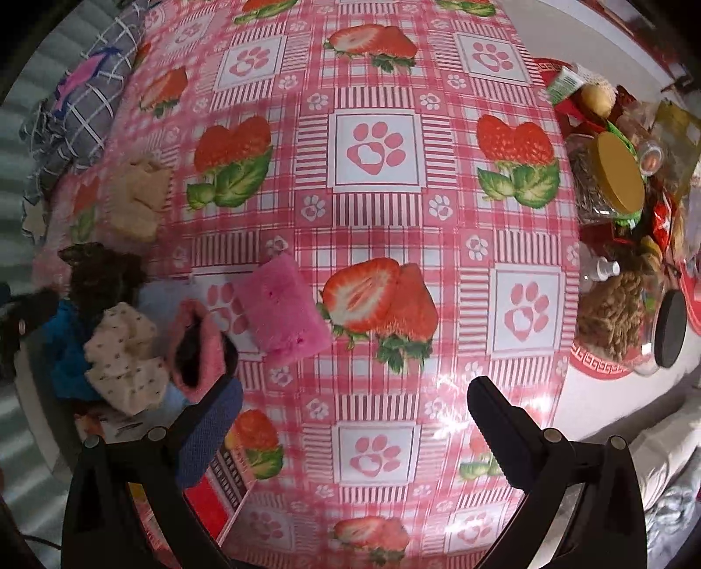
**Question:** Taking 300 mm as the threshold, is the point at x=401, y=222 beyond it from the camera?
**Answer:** No.

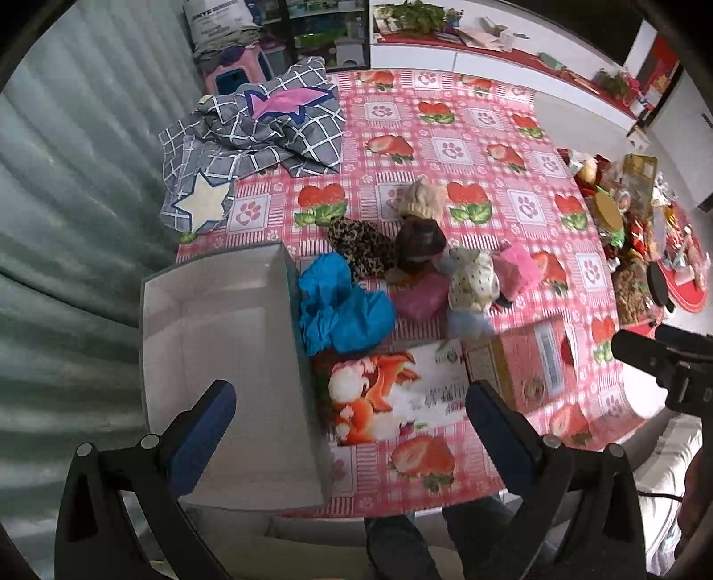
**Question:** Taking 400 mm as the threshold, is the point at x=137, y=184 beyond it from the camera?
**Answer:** Yes.

